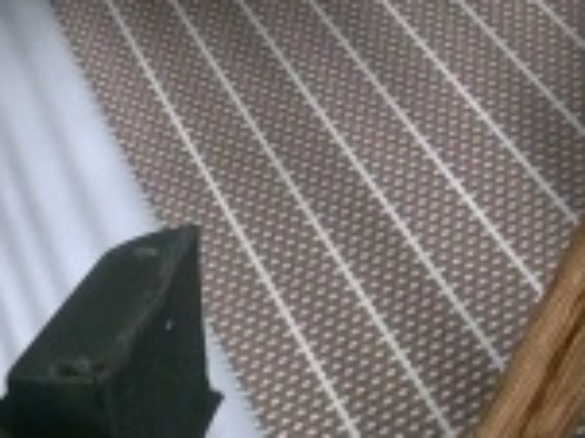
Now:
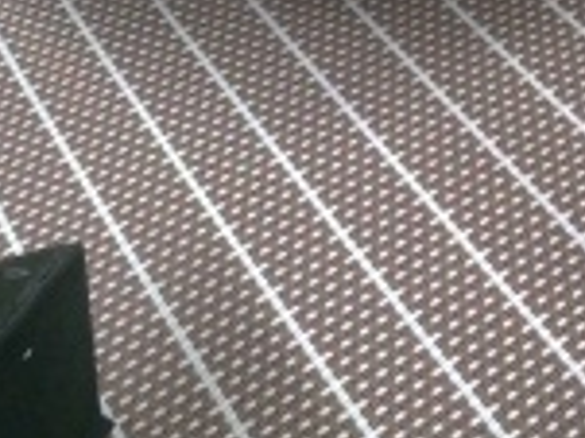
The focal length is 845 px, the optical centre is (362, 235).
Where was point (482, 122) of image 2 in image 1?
out of view
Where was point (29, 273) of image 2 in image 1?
on the gripper
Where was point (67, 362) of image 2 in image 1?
on the gripper
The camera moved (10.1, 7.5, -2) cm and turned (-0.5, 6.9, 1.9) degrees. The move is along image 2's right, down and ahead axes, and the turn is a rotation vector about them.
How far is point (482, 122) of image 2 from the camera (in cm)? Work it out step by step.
Same point in image 1: out of view, so can't triangulate
Depth ≈ 12.5 cm
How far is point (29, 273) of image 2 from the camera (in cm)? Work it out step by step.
Same point in image 1: it moves with the camera, so can't triangulate
Depth ≈ 8.1 cm
